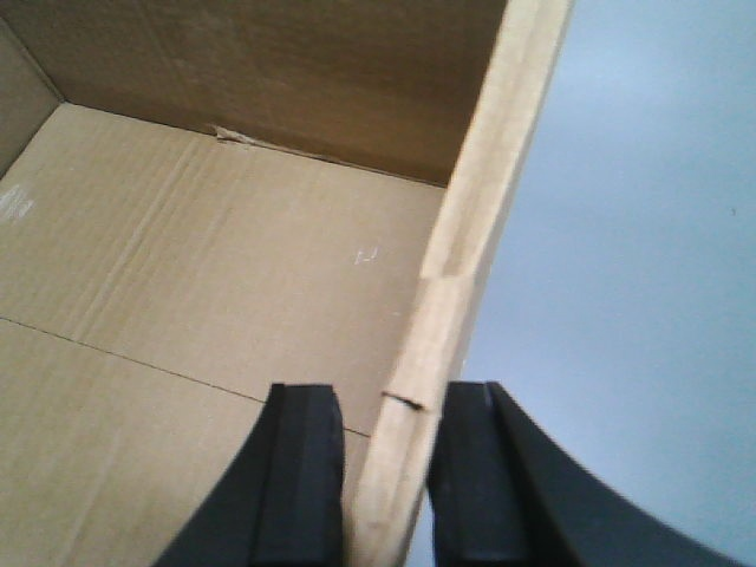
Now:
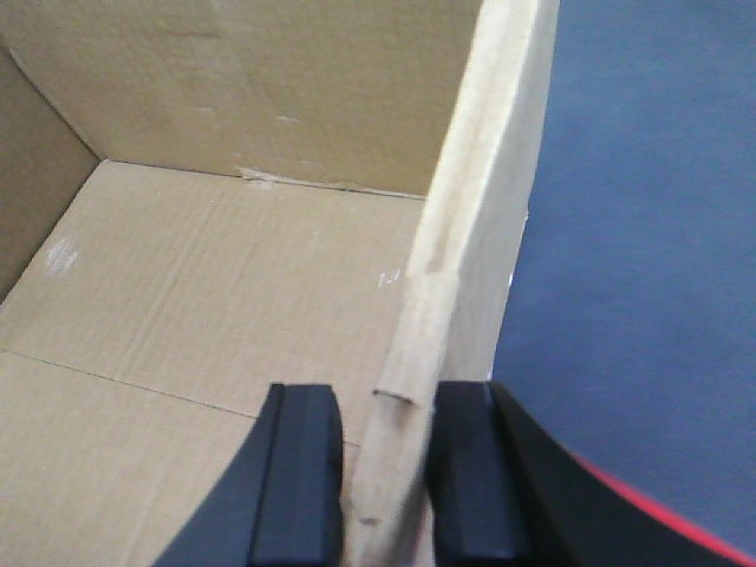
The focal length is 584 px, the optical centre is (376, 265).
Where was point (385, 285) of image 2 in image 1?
[362, 263]
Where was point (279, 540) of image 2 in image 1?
on the gripper
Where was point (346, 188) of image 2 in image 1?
[329, 161]
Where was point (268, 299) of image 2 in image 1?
[240, 273]
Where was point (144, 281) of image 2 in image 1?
[106, 243]
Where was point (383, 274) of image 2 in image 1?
[360, 252]
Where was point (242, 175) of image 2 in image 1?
[216, 134]
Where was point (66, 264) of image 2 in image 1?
[20, 216]
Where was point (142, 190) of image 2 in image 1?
[107, 143]
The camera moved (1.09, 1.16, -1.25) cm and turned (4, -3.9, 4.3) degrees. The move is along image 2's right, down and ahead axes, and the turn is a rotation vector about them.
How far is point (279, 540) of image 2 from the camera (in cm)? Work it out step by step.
Match in image 1: it moves with the camera, so can't triangulate
Estimated depth ≈ 7.1 cm
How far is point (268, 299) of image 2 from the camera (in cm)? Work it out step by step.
Match in image 1: (240, 273)
Lens distortion: small
With the camera's turn undone = (240, 273) rotated by (-4, 3.9, -4.3) degrees = (283, 322)
Parallax in y = 322 − 299 = 23 px
Pixels from centre = 322 − 265 = 57 px
Depth = (focal length × move down − pixels from centre × move ahead) / parallax = (584 × 1.16 − 57 × (-1.25)) / 23 = (677.44 − (-71.25)) / 23 = 748.69 / 23 = 32.6 cm
